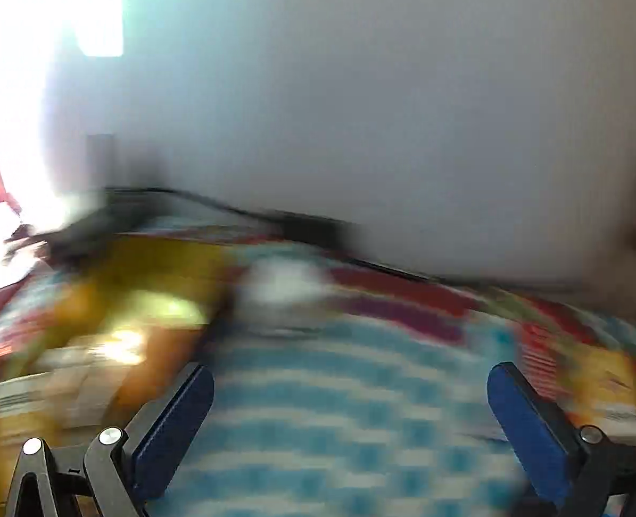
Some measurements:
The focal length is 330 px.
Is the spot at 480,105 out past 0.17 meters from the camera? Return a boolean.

True

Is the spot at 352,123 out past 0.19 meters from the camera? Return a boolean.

True

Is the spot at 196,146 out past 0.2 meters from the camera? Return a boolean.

True

